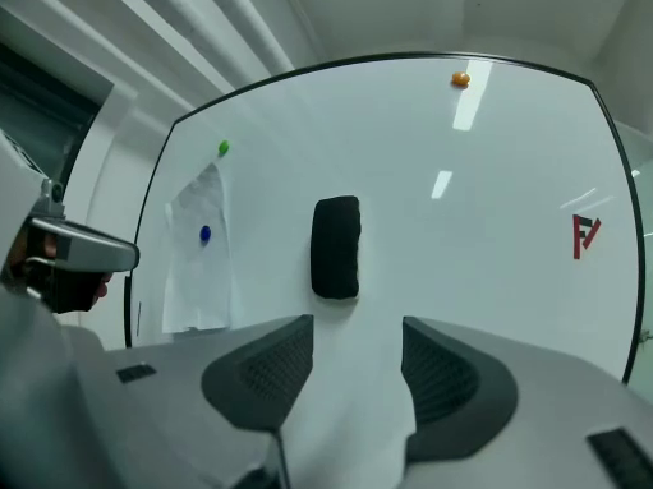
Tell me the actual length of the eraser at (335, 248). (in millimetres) It's 113 mm long.
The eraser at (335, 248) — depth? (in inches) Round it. Approximately 8 in.
